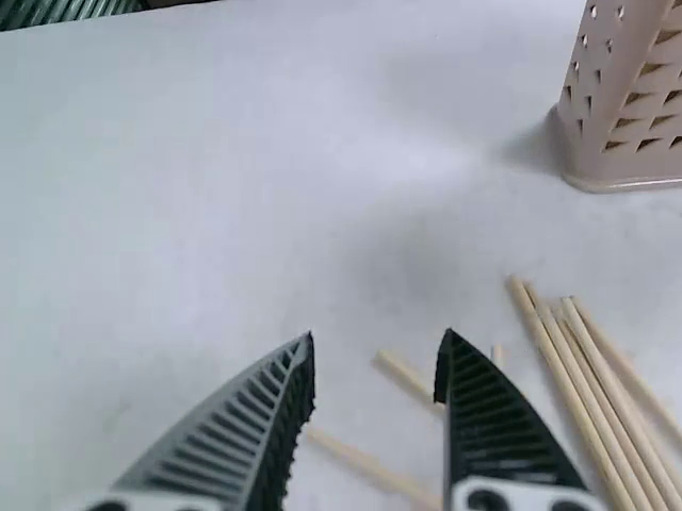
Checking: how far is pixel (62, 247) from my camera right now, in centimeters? 26.9 centimeters
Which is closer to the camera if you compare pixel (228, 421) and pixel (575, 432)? pixel (228, 421)
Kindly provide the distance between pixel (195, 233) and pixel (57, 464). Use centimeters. 12.3 centimeters
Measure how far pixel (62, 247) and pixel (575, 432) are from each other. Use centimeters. 26.8 centimeters
